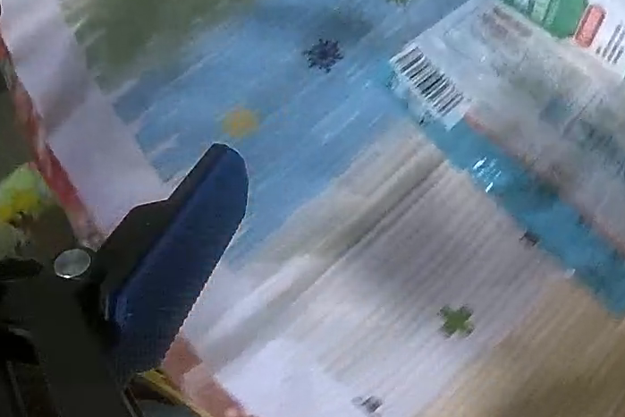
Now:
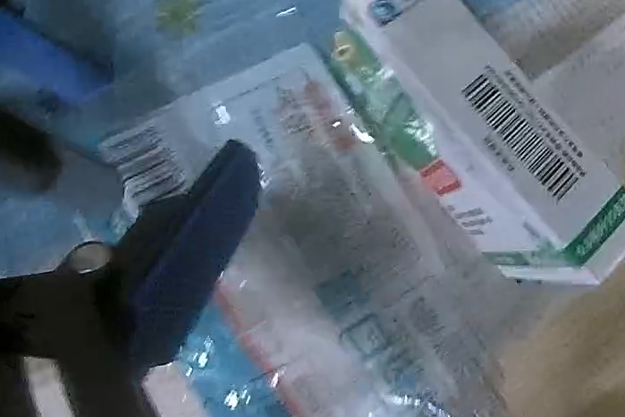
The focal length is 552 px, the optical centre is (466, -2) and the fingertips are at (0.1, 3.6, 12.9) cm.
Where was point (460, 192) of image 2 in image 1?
[605, 23]
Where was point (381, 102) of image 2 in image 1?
out of view
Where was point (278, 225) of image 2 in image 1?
[506, 82]
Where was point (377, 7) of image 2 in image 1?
out of view
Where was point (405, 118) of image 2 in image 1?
out of view
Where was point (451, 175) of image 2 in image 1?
[599, 14]
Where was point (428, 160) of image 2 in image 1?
[582, 16]
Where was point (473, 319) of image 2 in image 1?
out of view
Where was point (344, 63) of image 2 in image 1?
out of view
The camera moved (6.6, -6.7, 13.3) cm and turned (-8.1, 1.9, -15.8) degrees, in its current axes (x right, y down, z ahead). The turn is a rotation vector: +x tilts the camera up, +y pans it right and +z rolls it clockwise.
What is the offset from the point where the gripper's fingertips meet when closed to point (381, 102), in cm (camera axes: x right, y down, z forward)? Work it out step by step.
Same point in image 1: out of view, so can't triangulate
Depth by eye ≈ 16.2 cm
Right of the camera = (x − centre x) × depth ÷ focal length = (381 − 466) × 16.2 ÷ 552 = -2.5 cm
Down from the camera = (y − centre y) × depth ÷ focal length = (102 − (-2)) × 16.2 ÷ 552 = 3.1 cm
From the fingertips = (right, down, depth) − fingertips = (-2.5, 3.1, 16.2) − (0.1, 3.6, 12.9) = (-2.6, -0.5, 3.3) cm
Would closing now pinch that exact spot? no
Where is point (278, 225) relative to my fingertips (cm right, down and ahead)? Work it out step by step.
Same point in image 1: (506, 82)
Lens distortion: too large to triangulate
Depth by eye ≈ 16.0 cm
Right of the camera ≈ -6.1 cm
Down from the camera ≈ 7.3 cm
From the fingertips = (right, down, depth) − fingertips = (-6.1, 7.3, 16.0) − (0.1, 3.6, 12.9) = (-6.2, 3.7, 3.1) cm
Would closing now pinch that exact spot? no
